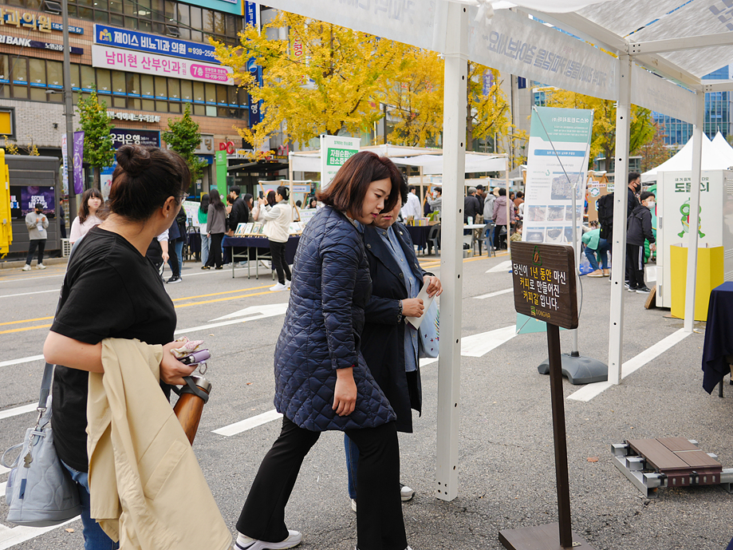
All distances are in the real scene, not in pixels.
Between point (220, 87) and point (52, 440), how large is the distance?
4236 centimetres

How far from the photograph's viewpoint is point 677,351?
7168mm

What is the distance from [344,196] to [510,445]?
249 centimetres

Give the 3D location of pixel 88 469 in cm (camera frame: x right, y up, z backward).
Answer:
(-83, -58, -204)

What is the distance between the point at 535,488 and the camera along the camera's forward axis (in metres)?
3.91

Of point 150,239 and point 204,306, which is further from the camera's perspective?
point 204,306

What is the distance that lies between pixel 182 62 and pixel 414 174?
15.7 metres

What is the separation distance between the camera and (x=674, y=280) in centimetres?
897

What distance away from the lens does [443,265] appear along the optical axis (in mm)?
3707

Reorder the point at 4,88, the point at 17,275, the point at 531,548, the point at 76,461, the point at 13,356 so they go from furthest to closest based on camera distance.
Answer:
the point at 4,88 → the point at 17,275 → the point at 13,356 → the point at 531,548 → the point at 76,461

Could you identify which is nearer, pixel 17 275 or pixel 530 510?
pixel 530 510

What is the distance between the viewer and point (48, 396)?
2303mm

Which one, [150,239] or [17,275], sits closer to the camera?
[150,239]

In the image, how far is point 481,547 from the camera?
3278mm

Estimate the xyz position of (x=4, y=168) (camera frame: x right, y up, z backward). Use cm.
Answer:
(-894, 264, -1687)

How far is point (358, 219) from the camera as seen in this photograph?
304 centimetres

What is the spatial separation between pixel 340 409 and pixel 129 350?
1.12 metres

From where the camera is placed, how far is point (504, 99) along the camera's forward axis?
27306 millimetres

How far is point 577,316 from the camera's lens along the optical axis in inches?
112

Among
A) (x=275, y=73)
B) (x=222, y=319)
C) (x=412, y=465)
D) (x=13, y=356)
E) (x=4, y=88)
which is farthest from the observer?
(x=4, y=88)

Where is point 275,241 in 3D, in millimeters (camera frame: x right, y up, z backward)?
(-1758, 659, -12946)

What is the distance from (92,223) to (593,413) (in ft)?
20.6

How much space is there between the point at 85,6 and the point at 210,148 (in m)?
10.1
